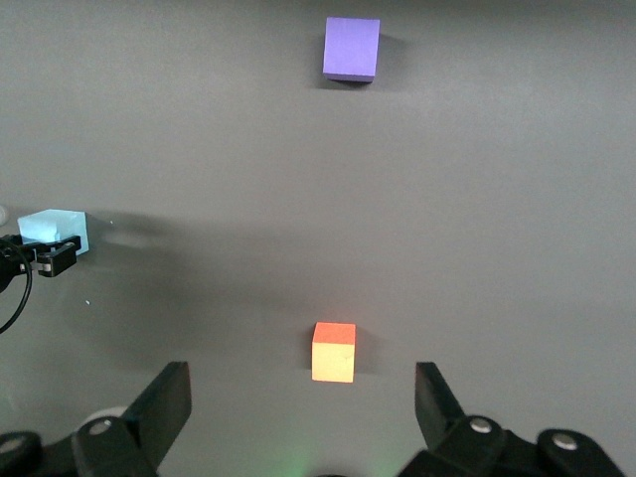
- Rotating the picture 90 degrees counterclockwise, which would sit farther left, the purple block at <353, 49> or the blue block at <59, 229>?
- the purple block
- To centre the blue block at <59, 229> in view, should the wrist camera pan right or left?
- left
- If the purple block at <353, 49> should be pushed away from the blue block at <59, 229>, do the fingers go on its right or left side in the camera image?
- left
